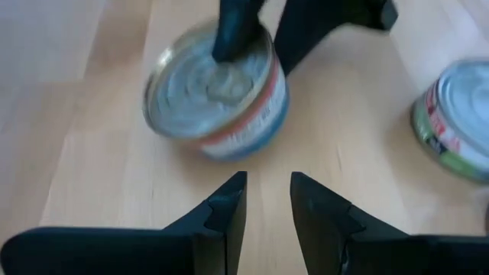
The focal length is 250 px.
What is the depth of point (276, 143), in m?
0.180
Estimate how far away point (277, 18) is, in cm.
24.5
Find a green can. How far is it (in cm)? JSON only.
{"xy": [458, 118], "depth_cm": 15.7}
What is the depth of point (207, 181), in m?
0.166
